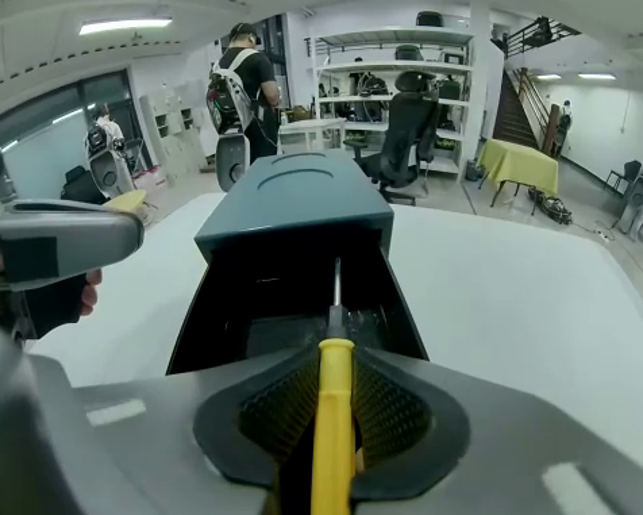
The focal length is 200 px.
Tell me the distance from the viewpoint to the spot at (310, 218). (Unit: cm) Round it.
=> I'd estimate 14cm.
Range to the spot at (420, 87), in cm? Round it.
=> I'd estimate 98cm.
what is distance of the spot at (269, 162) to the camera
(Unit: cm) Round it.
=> Estimated at 28cm.
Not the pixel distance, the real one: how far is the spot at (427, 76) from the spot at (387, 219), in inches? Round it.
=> About 60in apart.
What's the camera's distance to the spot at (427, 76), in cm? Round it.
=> That's 93cm.
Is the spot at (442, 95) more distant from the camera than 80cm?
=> Yes.
